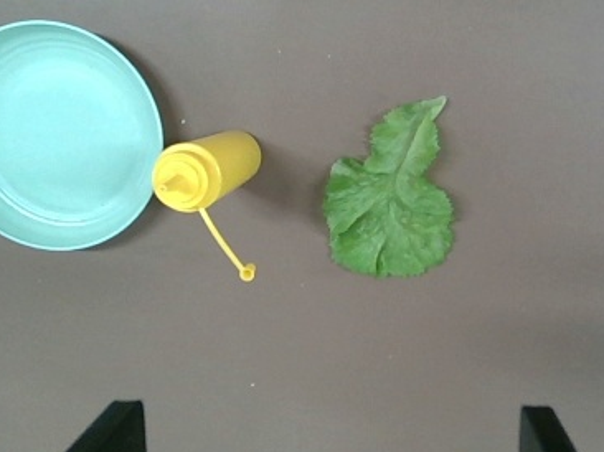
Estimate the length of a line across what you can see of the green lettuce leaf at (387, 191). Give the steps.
True span: about 14.3 cm
Edge pixels: (383, 118), (392, 276)
Apparent span = sqrt((392 - 383)^2 + (276 - 118)^2) = 158 px
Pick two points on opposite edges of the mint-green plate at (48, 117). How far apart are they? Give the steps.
True span: about 19.6 cm
Edge pixels: (22, 243), (72, 27)
Apparent span = sqrt((72 - 22)^2 + (243 - 27)^2) = 222 px
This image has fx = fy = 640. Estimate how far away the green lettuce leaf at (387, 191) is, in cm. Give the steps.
Depth = focal length * true span / apparent span = 640 * 14.3 / 158 = 57.9 cm
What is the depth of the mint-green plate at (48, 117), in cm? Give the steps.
Depth = focal length * true span / apparent span = 640 * 19.6 / 222 = 56.5 cm
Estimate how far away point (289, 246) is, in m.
0.584
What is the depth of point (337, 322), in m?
0.596
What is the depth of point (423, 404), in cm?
60.8
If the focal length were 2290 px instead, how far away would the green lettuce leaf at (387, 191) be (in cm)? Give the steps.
Depth = focal length * true span / apparent span = 2290 * 14.3 / 158 = 207.3 cm
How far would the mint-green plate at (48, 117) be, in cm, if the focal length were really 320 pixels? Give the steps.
Depth = focal length * true span / apparent span = 320 * 19.6 / 222 = 28.3 cm
